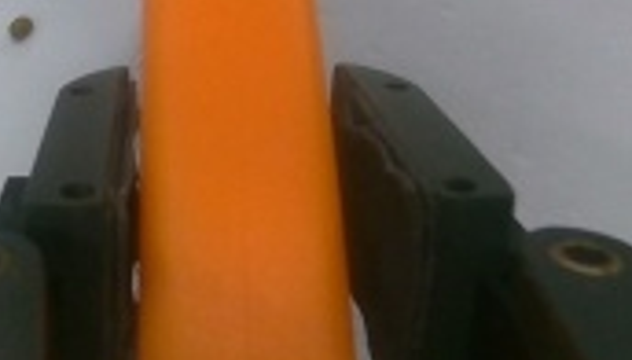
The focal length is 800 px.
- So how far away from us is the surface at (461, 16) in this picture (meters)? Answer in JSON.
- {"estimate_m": 0.184}
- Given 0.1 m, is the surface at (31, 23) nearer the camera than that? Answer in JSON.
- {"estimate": false}
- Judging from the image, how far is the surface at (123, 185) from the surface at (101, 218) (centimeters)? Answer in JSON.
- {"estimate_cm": 0.7}
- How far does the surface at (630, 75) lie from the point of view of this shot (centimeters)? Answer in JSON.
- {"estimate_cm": 18.4}
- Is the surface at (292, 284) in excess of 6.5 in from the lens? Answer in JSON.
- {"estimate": false}
